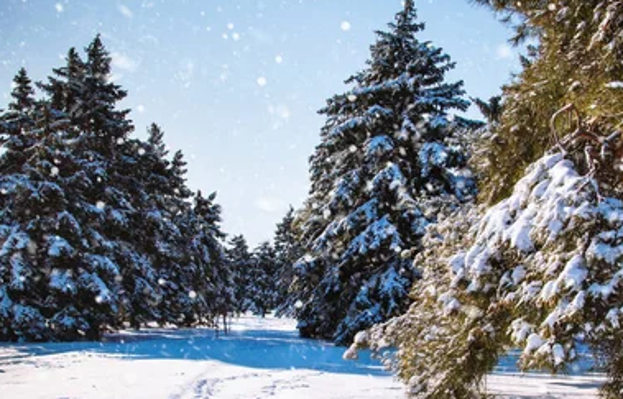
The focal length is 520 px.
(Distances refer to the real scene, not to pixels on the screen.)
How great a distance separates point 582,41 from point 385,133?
611 inches

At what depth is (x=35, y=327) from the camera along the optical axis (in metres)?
21.3

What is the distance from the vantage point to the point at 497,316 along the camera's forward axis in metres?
4.21

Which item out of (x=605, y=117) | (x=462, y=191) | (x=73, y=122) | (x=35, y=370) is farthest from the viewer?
(x=73, y=122)

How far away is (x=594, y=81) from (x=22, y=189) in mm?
22730

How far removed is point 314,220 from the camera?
22.1m

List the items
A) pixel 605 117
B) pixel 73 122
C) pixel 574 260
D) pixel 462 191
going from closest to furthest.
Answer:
pixel 574 260 → pixel 605 117 → pixel 462 191 → pixel 73 122

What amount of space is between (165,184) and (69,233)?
9.04 meters

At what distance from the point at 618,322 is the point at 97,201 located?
83.4 ft

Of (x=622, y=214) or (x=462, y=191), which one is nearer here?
(x=622, y=214)

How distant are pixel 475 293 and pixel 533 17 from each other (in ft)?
10.3

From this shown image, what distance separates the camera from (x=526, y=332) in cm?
374

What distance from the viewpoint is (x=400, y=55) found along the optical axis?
2103cm

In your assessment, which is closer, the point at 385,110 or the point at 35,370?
the point at 35,370

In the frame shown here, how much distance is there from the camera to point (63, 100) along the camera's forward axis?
90.9 ft

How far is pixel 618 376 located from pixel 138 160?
90.8 ft

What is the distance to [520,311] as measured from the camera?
3930mm

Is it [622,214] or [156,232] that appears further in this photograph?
[156,232]

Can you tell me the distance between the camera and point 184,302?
34.4 m

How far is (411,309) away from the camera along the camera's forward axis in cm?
534

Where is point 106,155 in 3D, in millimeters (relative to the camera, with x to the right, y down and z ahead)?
(-10388, -2243, 27472)

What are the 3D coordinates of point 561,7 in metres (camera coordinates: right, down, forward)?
(2.57, -1.98, 5.19)

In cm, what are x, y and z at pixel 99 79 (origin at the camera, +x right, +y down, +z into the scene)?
(-1081, -615, 2781)
